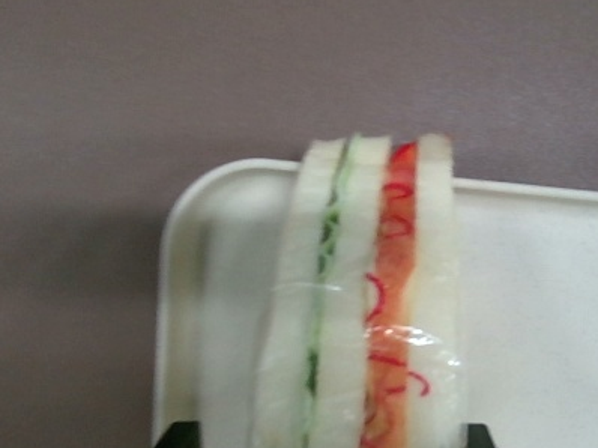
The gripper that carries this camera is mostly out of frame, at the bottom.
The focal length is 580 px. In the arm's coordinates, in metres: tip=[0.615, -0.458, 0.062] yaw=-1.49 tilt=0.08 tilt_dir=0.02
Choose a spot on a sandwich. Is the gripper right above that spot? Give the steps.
Sandwich: at (359, 385)
Spot straight below the gripper: (333, 442)
Gap right in the picture ≈ 0.008 m
Gap up in the picture ≈ 0.023 m
Picture right, in the arm's axes = (cos(yaw), sin(yaw)) = (cos(-1.49), sin(-1.49)) = (0.081, -0.997)
Picture up, in the arm's axes = (-sin(yaw), cos(yaw)) = (0.997, 0.081)
Move = gap right * picture right + gap up * picture up = 0.008 * (0.081, -0.997) + 0.023 * (0.997, 0.081) = (0.024, -0.006) m
Goal = tip + move = (0.615, -0.458) + (0.024, -0.006) = (0.639, -0.464) m
Length of the move = sqrt(0.024^2 + (-0.006)^2) = 0.025 m
Lined up (within 0.02 m)? 0.025 >= 0.02, so no
